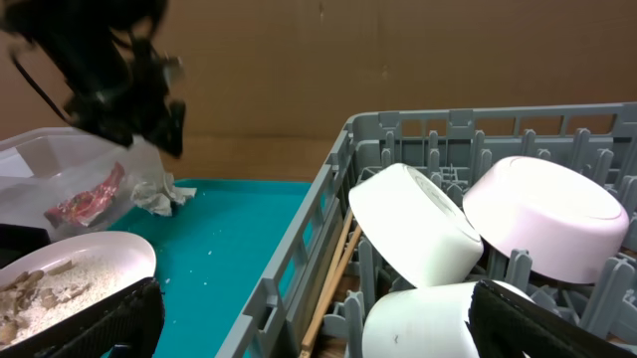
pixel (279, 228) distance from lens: 421 millimetres
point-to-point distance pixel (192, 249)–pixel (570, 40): 614 millimetres
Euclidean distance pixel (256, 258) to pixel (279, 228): 57 millimetres
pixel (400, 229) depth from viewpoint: 227 millimetres
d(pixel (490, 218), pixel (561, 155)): 238 millimetres
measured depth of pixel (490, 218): 259 millimetres
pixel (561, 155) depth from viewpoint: 409 millimetres
